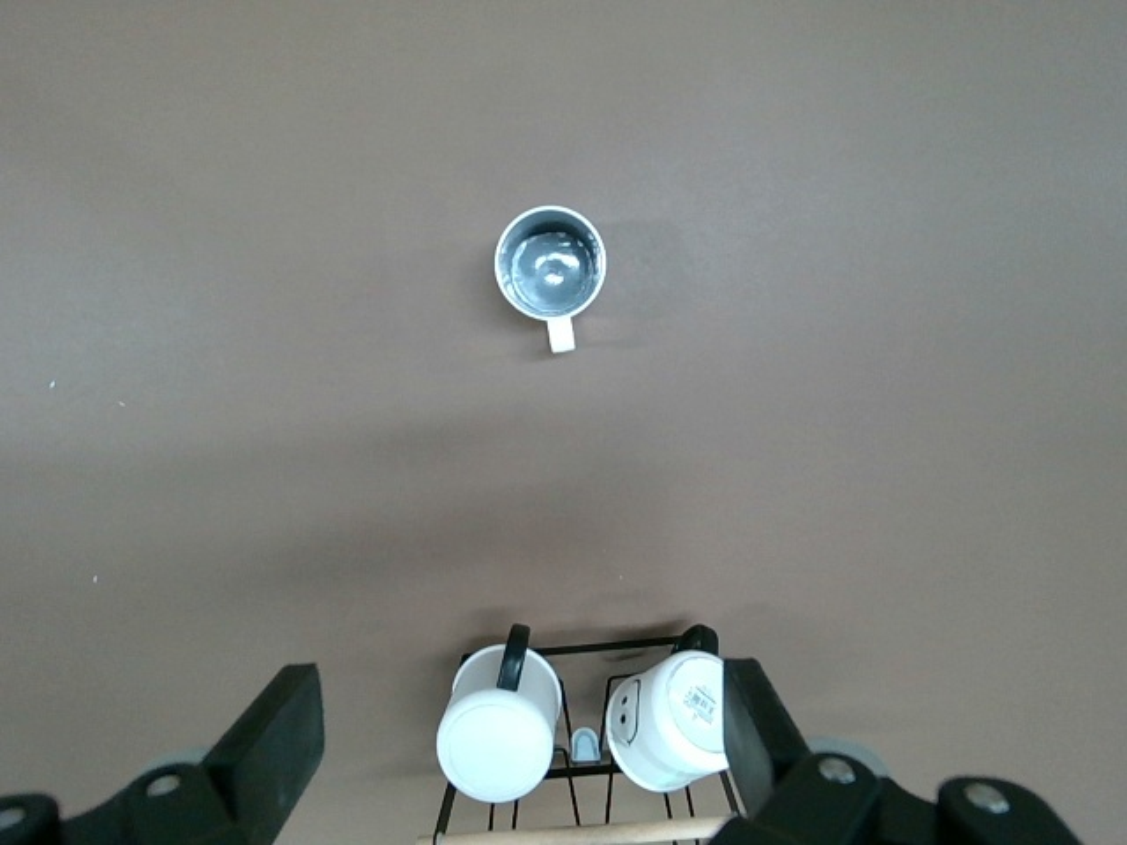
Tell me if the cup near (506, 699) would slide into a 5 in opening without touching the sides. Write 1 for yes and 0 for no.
1
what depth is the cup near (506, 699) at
503 mm
